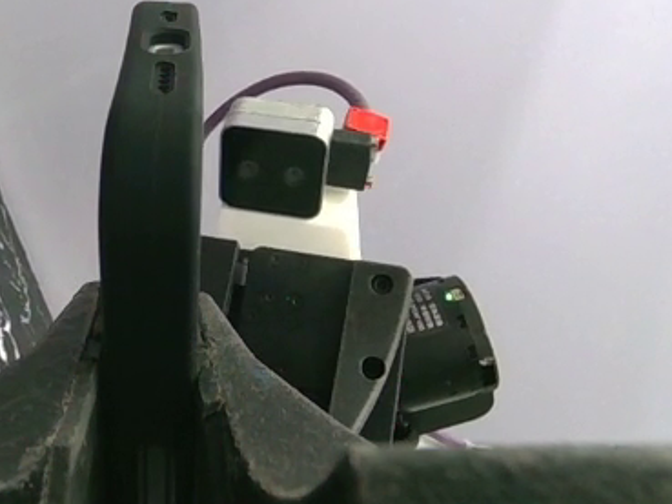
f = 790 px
- Could you check if the spot at (110, 413) is closer to the camera than 200 mm? Return a boolean.
- True
- how about the phone case located at (150, 170), is it farther than 70 mm from the camera
Return a boolean.
- True
- Please report the distance between the lens and the spot at (237, 73). [millimeters]
- Measured from the camera, the spot at (237, 73) is 831 mm away.
- What is the depth value of the spot at (234, 159)? [millimeters]
- The spot at (234, 159) sits 309 mm from the camera.
- how much behind the spot at (224, 459) is the spot at (297, 277)
[millimeters]
- How much farther the spot at (297, 277) is than the spot at (224, 459) from the camera: 226 mm.
- Looking at this photo, what's the depth of the spot at (193, 30)? [millimeters]
- The camera is separated from the spot at (193, 30) by 113 mm.
- If I'm looking through this camera, how far away is the spot at (560, 42)? [millimeters]
- Looking through the camera, the spot at (560, 42) is about 814 mm away.
- How far from the phone case located at (150, 170) is the spot at (234, 159)? [millimeters]
- The direct distance between the spot at (234, 159) and the phone case located at (150, 170) works out to 217 mm.
